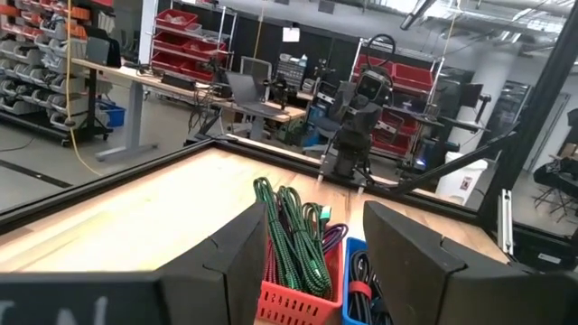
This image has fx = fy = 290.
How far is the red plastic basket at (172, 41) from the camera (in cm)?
445.5
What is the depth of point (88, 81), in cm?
266.3
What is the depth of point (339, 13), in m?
4.677
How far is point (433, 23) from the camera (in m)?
4.401
